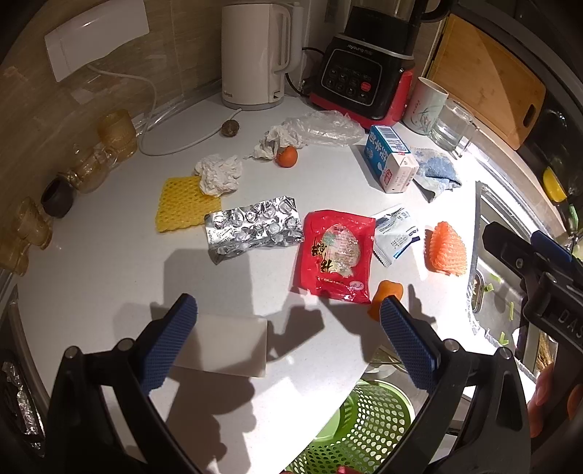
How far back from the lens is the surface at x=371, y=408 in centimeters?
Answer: 41.2 centimeters
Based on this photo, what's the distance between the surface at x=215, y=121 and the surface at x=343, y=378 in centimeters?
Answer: 49.0 centimeters
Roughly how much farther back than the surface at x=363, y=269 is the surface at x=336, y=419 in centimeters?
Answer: 21.4 centimeters
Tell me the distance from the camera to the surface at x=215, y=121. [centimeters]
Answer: 40.8 centimeters
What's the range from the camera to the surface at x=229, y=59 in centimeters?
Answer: 33.8 centimeters
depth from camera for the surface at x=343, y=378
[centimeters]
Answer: 20.1 centimeters
